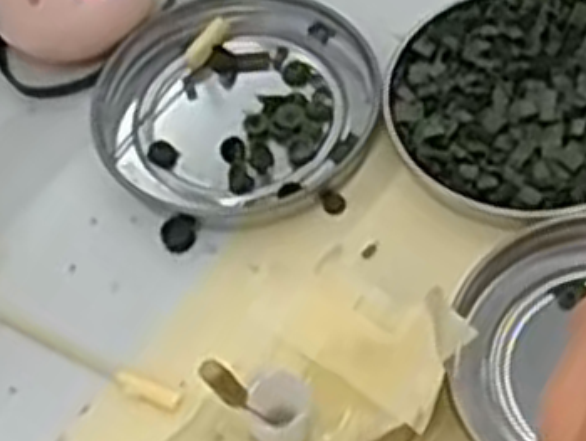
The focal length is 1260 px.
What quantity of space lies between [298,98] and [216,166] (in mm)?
32

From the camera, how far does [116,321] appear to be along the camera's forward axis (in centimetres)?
32.9

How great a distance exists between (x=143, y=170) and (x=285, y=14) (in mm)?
65

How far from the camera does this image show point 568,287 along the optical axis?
317 mm

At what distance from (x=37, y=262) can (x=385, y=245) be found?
93mm

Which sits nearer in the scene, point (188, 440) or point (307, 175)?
point (188, 440)

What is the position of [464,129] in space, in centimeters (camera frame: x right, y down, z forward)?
(4.6, -2.4, 33.9)

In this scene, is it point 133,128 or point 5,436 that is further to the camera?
point 133,128

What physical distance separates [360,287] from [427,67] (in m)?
0.087

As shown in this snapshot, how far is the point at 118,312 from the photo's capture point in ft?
1.083

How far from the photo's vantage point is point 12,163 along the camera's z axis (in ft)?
1.192

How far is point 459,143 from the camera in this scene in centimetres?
33.5

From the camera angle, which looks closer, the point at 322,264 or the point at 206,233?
the point at 322,264

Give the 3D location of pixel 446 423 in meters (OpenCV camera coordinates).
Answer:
(0.036, 0.048, 0.298)

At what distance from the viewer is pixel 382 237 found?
33.4 cm

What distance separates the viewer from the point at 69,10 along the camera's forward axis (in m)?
0.363

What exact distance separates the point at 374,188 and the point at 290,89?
42mm

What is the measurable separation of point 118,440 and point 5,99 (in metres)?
0.116

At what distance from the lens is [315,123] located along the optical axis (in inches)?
13.99

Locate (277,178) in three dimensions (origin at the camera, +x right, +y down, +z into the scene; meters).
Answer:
(-0.004, -0.011, 0.346)

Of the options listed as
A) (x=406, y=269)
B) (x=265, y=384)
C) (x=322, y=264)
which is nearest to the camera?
(x=265, y=384)

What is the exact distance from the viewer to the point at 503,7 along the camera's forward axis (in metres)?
0.360

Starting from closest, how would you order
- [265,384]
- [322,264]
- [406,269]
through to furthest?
[265,384], [322,264], [406,269]
